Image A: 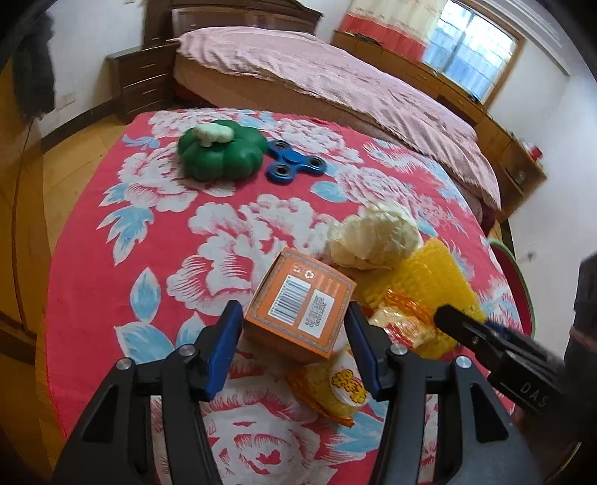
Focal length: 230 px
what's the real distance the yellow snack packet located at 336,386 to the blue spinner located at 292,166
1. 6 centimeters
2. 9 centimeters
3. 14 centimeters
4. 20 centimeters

4

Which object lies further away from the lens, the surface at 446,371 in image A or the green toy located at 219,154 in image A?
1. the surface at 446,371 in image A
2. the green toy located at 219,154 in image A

2

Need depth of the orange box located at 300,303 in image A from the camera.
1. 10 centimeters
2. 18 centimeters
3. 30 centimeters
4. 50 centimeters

1

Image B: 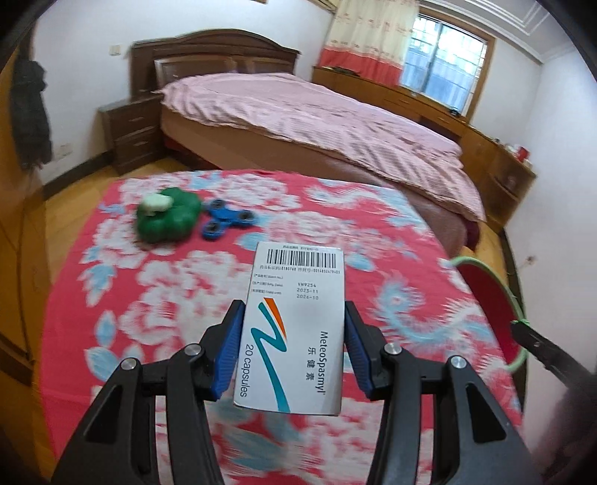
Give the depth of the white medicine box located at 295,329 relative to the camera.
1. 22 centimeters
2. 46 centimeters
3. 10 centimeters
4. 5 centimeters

3

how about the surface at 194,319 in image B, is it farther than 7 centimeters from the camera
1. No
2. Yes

2

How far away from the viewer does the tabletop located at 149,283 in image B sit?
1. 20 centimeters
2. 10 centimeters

1

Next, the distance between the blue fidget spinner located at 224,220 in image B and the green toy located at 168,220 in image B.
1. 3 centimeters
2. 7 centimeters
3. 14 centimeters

2

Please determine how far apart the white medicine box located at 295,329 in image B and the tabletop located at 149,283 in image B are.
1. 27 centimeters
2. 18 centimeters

2

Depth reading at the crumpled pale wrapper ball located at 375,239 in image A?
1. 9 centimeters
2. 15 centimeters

2

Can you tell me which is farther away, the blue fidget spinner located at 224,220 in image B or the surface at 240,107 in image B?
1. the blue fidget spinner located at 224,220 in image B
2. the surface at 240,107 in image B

2

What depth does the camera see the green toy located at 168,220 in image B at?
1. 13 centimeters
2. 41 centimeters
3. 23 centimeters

3

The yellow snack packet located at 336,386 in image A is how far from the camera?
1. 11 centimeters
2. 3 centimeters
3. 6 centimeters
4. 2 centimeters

1

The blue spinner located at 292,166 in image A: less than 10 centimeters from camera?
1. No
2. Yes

1

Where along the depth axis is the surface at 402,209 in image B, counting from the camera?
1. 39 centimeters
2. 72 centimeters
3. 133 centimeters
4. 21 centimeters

1

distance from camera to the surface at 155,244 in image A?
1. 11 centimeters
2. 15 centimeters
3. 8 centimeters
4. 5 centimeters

2

